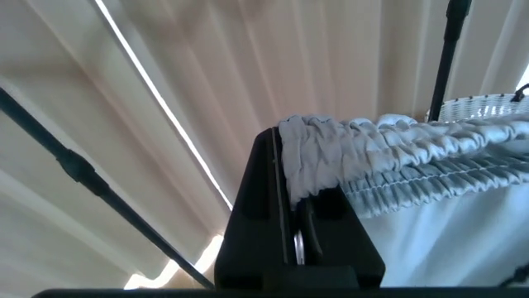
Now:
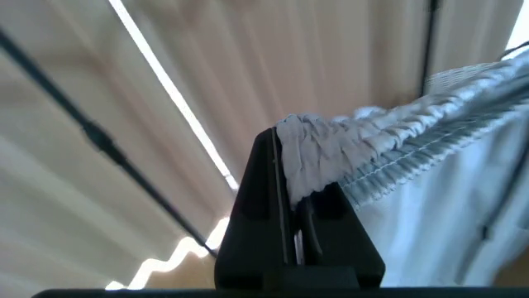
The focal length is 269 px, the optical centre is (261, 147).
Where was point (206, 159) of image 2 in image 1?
[200, 177]
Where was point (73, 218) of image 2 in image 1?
[56, 234]
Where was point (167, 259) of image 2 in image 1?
[154, 278]
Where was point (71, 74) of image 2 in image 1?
[55, 87]
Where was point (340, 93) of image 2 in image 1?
[346, 113]
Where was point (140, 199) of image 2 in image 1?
hidden
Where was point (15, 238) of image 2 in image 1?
out of view
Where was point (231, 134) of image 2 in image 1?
[227, 152]
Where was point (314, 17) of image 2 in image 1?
[322, 34]
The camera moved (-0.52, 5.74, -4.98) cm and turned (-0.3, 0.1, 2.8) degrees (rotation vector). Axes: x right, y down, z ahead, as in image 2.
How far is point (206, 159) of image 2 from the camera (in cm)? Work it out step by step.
In image 1: (200, 177)
Lens distortion: small
With the camera's turn undone = (200, 177) rotated by (0.3, -0.1, -2.8) degrees = (201, 179)
Parallax in y = 179 − 159 = 20 px
Pixels from centre = 179 − 147 = 32 px
Depth = (focal length × move down − pixels from centre × move ahead) ÷ parallax = (269 × 5.74 − 32 × (-4.98)) ÷ 20 = (1544.06 − (-159.36)) ÷ 20 = 1703.42 ÷ 20 = 85.2 cm
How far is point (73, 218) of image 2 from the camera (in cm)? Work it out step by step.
In image 1: (56, 234)
Lens distortion: small
With the camera's turn undone = (56, 234) rotated by (0.3, -0.1, -2.8) degrees = (60, 242)
Parallax in y = 242 − 218 = 24 px
Pixels from centre = 242 − 147 = 95 px
Depth = (focal length × move down − pixels from centre × move ahead) ÷ parallax = (269 × 5.74 − 95 × (-4.98)) ÷ 24 = (1544.06 − (-473.1)) ÷ 24 = 2017.16 ÷ 24 = 84.0 cm
